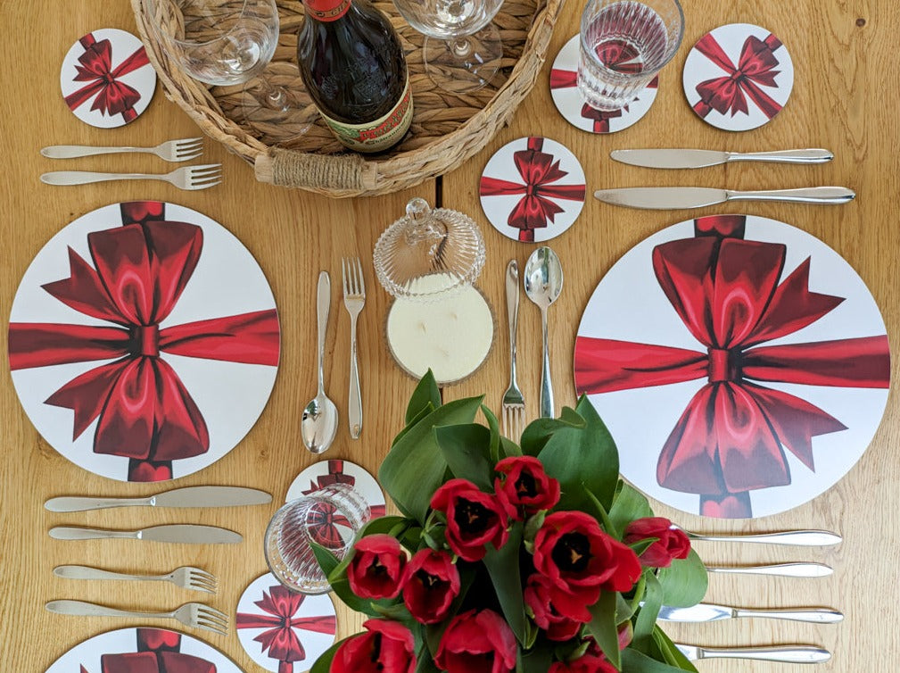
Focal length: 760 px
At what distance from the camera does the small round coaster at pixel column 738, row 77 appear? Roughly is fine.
It's about 74 cm away.
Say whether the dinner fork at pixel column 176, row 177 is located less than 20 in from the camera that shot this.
no
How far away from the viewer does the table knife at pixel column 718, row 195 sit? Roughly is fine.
Looks like 72 cm.
